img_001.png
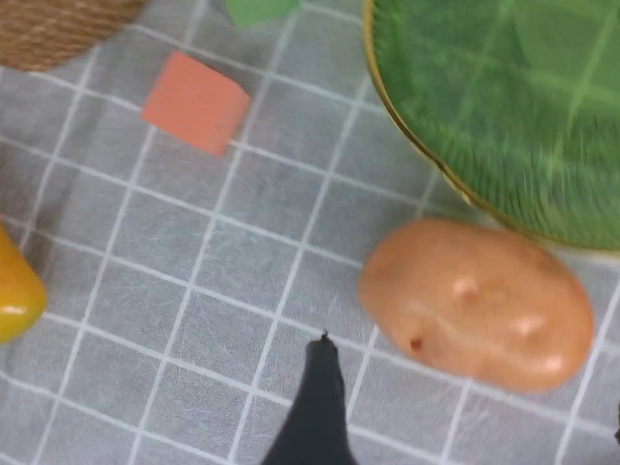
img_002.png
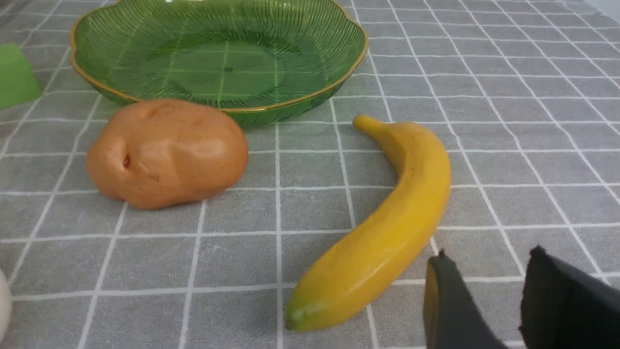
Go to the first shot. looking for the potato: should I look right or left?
Right

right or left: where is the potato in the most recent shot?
Left

